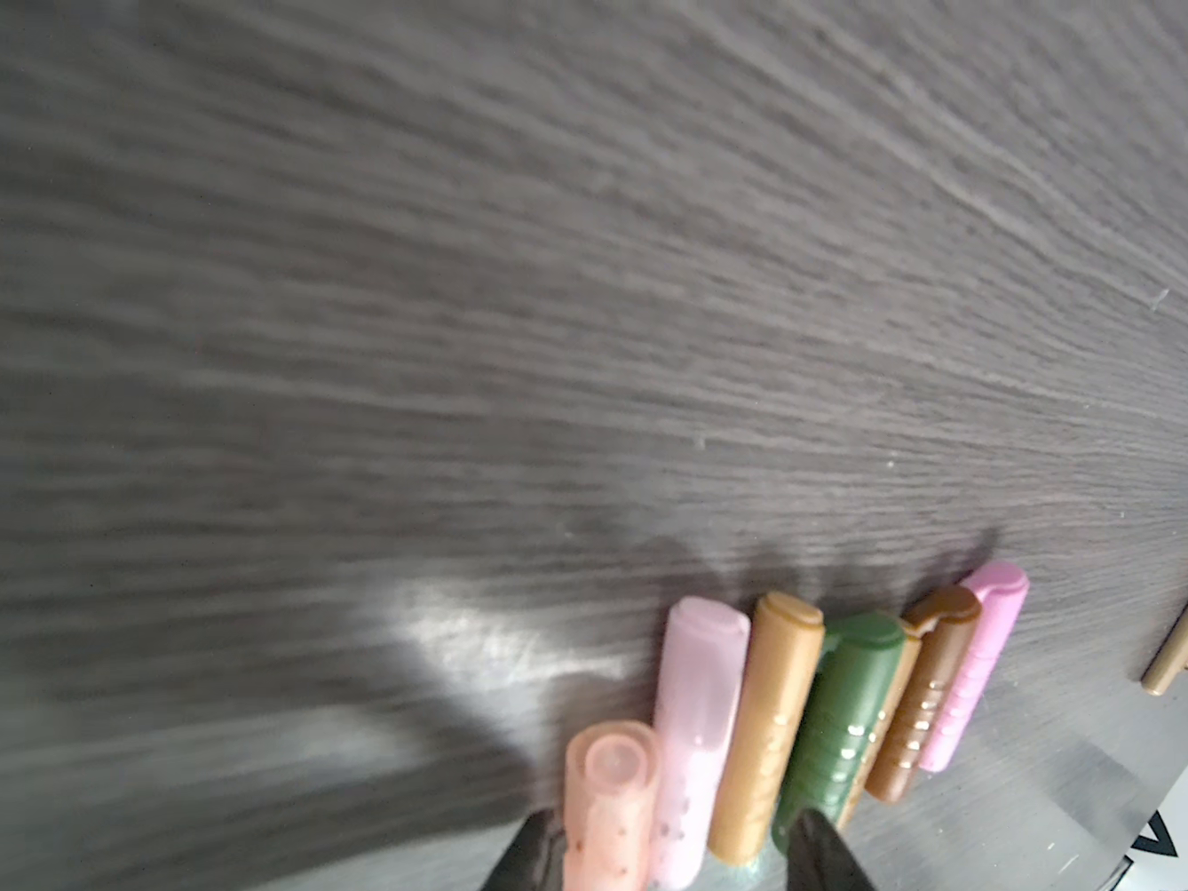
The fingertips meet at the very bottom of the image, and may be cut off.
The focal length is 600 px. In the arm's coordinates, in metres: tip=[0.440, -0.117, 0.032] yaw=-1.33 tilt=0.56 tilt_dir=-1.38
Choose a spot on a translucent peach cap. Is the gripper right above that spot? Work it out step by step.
Translucent peach cap: pixel (607, 832)
Where the gripper would land: (650, 829)
Error right in the image ≈ -0.007 m
Error up in the image ≈ 0.004 m
Image right, in the arm's axes = (cos(yaw), sin(yaw)) = (cos(-1.33), sin(-1.33)) = (0.238, -0.971)
Image up, in the arm's axes = (-sin(yaw), cos(yaw)) = (0.971, 0.238)
Move = error right * image right + error up * image up = -0.007 * (0.238, -0.971) + 0.004 * (0.971, 0.238) = (0.002, 0.008) m
Target = tip + move = (0.440, -0.117) + (0.002, 0.008) = (0.442, -0.109) m
Distance to move = sqrt(0.002^2 + 0.008^2) = 0.008 m
Lined up (within 0.02 m)? 0.008 < 0.02, so yes
